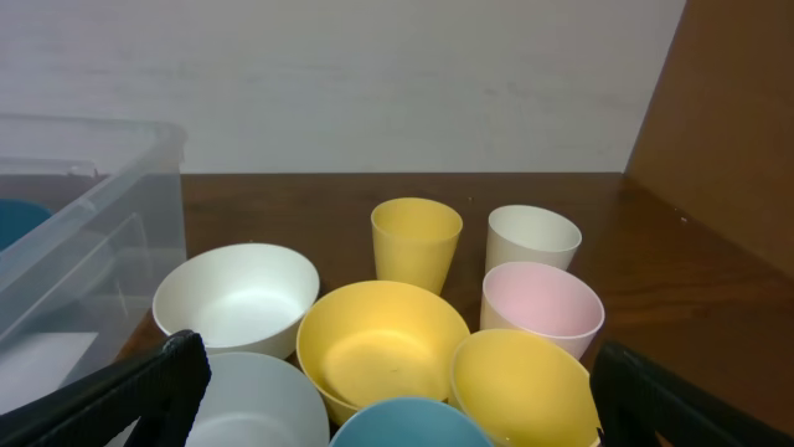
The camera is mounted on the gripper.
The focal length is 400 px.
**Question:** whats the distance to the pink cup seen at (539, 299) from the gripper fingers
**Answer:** 241 millimeters

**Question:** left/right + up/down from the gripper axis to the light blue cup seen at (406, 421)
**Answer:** 6 millimeters to the right, 97 millimeters down

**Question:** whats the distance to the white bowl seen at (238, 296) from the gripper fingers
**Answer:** 296 millimeters

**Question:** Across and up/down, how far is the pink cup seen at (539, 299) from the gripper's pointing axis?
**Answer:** 110 millimeters to the right, 110 millimeters down

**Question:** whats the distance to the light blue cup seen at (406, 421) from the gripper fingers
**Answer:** 116 millimeters

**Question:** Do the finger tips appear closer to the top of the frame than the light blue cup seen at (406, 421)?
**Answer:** yes

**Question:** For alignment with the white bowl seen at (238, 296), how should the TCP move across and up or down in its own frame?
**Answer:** 138 millimeters to the left, 136 millimeters down

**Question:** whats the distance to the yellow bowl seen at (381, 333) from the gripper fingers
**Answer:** 246 millimeters

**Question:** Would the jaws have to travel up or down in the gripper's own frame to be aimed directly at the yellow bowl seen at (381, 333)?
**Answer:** down

